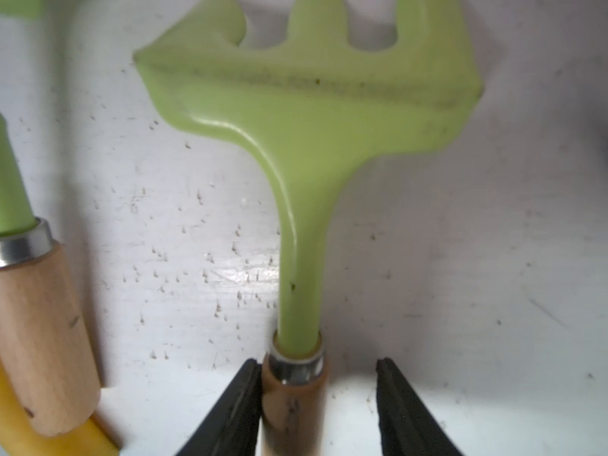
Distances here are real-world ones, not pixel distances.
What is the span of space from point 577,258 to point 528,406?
0.056 m

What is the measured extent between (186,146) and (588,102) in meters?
0.119

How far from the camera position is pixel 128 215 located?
10.0 centimetres

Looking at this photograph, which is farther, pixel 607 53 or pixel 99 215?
pixel 99 215

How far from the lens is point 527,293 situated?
3.19 inches

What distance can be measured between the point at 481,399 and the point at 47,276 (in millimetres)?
163

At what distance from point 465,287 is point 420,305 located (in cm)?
1.6

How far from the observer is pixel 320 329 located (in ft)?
0.329

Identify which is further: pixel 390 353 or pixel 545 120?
pixel 390 353

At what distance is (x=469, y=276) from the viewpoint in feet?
0.274

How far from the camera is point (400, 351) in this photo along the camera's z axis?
0.096 meters

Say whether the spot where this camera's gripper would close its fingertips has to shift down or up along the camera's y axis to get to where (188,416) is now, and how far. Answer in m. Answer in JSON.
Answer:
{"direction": "down", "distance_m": 0.034}

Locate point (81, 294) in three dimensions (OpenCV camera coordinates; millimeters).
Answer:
(-97, 27, 117)

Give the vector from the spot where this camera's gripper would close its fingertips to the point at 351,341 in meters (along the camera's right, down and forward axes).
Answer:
(0.013, -0.009, 0.004)

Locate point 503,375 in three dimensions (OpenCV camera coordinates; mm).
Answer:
(73, 50, 91)

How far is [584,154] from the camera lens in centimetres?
6.8

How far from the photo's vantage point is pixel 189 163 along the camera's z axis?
90 mm

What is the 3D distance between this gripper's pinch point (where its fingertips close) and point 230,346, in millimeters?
39

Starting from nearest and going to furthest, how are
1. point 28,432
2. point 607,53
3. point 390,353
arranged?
point 607,53
point 390,353
point 28,432

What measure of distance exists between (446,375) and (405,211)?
6.3 cm

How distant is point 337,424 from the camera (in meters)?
0.112

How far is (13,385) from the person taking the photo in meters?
0.106

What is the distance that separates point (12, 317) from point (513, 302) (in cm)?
17.0

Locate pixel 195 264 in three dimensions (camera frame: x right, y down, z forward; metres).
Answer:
(-0.042, 0.013, 0.101)

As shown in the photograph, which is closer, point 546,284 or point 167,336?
point 546,284

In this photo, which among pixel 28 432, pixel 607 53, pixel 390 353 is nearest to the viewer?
pixel 607 53

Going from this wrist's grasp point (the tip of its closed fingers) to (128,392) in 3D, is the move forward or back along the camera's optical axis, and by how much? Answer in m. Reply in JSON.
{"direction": "forward", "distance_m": 0.034}
